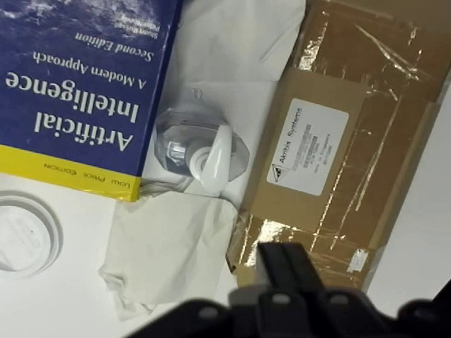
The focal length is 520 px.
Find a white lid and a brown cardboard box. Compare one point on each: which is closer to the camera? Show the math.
White lid: at (11, 230), depth ≈ 49.7 cm
Brown cardboard box: at (386, 32), depth ≈ 42.4 cm
Depths: 42.4 < 49.7
Closer to the camera: brown cardboard box
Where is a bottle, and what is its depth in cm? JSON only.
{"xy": [200, 150], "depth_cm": 36.5}
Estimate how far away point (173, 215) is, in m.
0.511
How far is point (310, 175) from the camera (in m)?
0.468
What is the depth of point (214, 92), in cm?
48.5
